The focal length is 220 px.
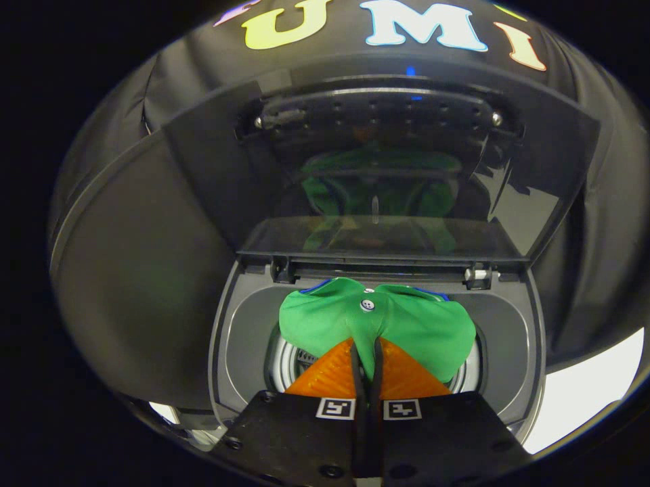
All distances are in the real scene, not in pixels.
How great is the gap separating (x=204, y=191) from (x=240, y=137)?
0.087 metres

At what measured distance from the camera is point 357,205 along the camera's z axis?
18.9cm

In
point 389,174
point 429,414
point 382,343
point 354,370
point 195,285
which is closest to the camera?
point 429,414

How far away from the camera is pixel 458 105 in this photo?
9.4 cm

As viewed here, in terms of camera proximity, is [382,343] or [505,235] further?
[505,235]

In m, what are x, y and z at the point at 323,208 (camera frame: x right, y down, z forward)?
(-0.002, -0.036, 0.198)

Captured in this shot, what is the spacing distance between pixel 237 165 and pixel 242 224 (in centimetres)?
8.5

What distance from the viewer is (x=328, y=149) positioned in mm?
147

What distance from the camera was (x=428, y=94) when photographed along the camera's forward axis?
94mm

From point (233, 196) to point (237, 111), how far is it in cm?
9.7

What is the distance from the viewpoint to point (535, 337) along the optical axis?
14.5 cm

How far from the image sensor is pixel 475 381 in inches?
7.45

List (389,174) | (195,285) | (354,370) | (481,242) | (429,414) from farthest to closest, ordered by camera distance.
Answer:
(195,285), (481,242), (389,174), (354,370), (429,414)

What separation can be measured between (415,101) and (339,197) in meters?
0.108

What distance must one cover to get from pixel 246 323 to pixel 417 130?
0.984 feet

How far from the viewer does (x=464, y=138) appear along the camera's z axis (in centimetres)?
11.2

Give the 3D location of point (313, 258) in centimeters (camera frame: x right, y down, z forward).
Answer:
(-1.4, 2.0, 26.0)

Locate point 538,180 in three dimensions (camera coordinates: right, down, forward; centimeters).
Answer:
(17.4, -6.7, 11.4)

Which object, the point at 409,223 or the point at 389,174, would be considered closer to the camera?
the point at 389,174

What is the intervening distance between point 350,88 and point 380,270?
214 mm

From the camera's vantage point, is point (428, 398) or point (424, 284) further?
point (424, 284)

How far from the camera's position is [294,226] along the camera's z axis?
22.6cm

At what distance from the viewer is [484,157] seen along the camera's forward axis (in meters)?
0.119
